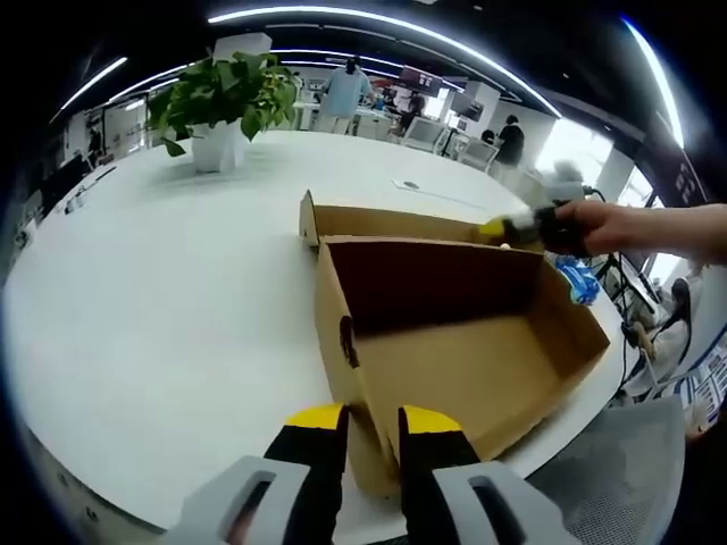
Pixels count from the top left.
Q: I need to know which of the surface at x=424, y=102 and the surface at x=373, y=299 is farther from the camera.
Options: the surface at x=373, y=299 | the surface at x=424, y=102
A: the surface at x=424, y=102
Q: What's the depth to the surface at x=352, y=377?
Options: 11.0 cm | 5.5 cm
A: 11.0 cm
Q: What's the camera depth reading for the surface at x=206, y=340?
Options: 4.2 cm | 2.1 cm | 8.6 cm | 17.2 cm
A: 17.2 cm
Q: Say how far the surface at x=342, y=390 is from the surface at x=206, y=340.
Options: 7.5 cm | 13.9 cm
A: 13.9 cm
